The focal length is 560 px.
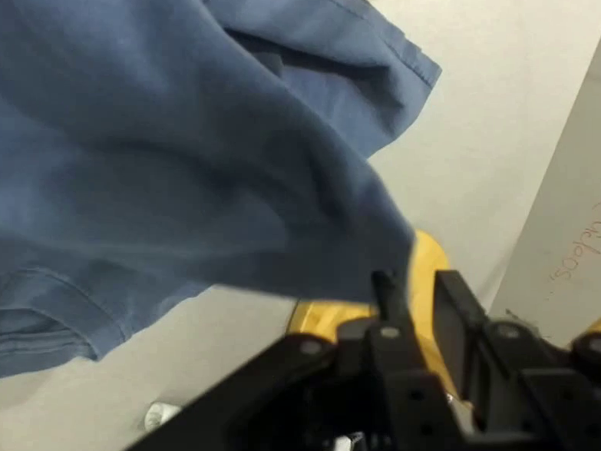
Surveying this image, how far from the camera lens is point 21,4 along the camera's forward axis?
189mm

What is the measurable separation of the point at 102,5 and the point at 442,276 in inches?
5.64

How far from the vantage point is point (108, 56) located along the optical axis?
0.20 m

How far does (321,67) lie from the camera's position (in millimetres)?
322

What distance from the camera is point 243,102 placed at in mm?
202

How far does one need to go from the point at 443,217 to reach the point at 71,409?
0.29m

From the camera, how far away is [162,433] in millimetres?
95

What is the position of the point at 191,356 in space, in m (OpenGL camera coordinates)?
(-0.068, -0.083, -0.354)

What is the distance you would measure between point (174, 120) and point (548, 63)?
34.7 cm

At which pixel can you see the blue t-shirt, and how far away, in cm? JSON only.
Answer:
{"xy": [279, 220], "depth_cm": 22.3}

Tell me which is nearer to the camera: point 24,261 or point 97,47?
point 97,47

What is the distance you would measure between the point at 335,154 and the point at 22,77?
0.394ft

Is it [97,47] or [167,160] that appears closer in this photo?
[97,47]

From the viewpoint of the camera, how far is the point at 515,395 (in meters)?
0.10

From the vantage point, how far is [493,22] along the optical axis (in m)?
0.40

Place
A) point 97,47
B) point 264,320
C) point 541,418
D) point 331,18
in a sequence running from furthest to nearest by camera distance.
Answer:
point 264,320, point 331,18, point 97,47, point 541,418

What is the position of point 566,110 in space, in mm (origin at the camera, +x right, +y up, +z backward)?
(228, 99, -482)

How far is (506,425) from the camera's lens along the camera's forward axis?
0.358ft
